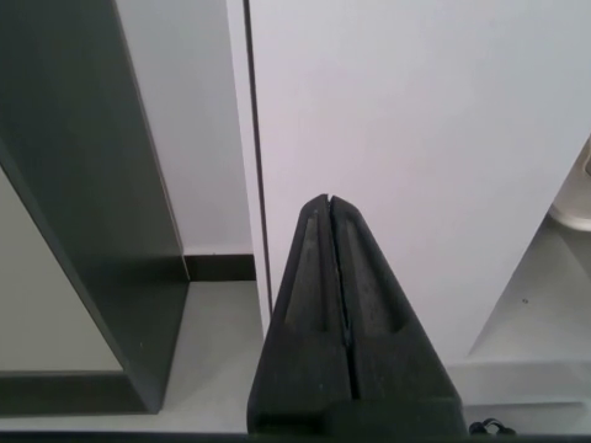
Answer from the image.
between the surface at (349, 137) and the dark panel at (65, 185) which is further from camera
The dark panel at (65, 185) is further.
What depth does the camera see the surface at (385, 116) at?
It's 29.5 cm away.
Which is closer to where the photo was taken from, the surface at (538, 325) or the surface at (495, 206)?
The nearer one is the surface at (495, 206).
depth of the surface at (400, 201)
Estimated at 35.1 cm.
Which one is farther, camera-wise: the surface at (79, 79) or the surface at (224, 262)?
The surface at (224, 262), I'd say.
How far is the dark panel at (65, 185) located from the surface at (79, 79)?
Estimated: 11.4 cm.
